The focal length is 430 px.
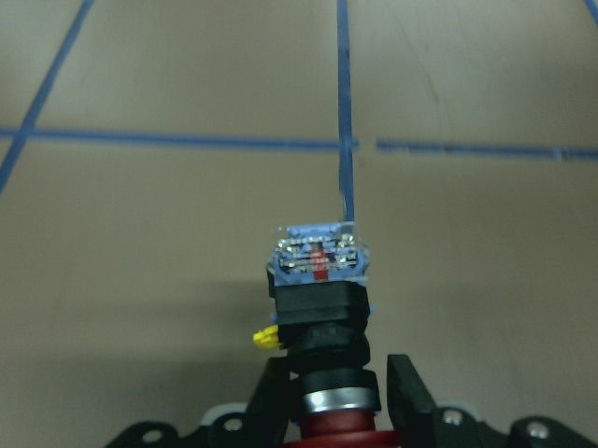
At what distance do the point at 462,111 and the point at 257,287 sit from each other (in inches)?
9.31

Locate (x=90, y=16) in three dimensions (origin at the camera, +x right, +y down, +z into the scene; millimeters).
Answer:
(-209, -203, 422)

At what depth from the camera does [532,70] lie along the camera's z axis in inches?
16.05

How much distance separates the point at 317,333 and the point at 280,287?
0.94 inches

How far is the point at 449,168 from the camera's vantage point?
0.340m

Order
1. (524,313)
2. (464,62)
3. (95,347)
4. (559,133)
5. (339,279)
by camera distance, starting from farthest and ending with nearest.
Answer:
(464,62)
(559,133)
(524,313)
(95,347)
(339,279)

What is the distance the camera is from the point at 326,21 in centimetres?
43.3

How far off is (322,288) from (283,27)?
340mm

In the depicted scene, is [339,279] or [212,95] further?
[212,95]

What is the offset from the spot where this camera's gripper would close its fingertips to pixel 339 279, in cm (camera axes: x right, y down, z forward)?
(0.2, -3.6, 0.9)

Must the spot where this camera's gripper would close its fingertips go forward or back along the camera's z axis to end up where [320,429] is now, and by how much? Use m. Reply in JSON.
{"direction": "back", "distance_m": 0.024}

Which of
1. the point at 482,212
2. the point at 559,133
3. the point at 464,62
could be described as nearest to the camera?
the point at 482,212

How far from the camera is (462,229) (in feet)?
1.019

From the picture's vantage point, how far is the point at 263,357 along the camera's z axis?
0.845 feet

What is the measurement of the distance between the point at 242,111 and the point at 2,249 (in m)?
0.202

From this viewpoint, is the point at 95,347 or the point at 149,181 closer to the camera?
the point at 95,347

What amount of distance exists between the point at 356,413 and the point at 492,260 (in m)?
0.200

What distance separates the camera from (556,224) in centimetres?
31.6

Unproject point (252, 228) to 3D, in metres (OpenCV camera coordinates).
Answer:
(-0.035, 0.004, 0.304)

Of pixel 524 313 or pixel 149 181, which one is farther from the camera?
pixel 149 181

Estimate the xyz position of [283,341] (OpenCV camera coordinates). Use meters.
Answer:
(-0.007, 0.045, 0.163)

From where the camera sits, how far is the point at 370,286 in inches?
11.19

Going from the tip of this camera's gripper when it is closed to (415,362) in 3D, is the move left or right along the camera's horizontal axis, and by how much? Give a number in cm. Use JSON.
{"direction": "right", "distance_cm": 5.6}

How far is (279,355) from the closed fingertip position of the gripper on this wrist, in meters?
0.103

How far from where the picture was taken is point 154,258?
28.8cm

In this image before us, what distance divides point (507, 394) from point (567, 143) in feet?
0.732

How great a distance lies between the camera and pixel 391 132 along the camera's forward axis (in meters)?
0.358
